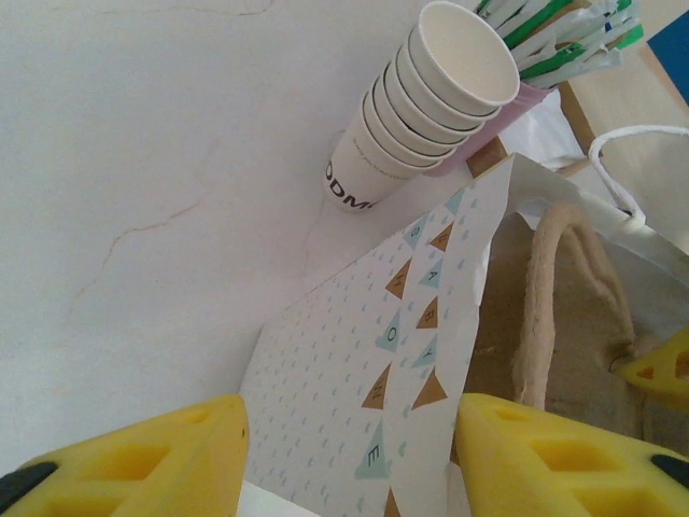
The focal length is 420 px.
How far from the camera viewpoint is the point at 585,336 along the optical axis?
172 millimetres

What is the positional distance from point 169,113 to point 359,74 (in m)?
0.238

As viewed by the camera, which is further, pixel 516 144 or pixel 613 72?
pixel 613 72

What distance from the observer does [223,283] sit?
1.156 feet

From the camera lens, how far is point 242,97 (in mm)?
427

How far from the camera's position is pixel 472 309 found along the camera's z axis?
117 mm

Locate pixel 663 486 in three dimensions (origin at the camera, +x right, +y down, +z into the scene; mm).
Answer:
(43, 31, 56)

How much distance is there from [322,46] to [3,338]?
16.89 inches

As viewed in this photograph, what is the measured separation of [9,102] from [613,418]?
0.443 meters

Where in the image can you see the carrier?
[560,302]

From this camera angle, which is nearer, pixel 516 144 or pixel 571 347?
pixel 571 347

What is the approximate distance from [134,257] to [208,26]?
0.267 meters

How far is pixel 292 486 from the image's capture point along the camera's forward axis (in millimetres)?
163

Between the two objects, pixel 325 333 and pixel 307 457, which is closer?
pixel 307 457

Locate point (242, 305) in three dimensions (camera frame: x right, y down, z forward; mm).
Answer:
(-85, 40, 353)

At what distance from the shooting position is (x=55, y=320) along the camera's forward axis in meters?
0.291

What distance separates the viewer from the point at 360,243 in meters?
0.427

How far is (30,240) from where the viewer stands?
30.1cm
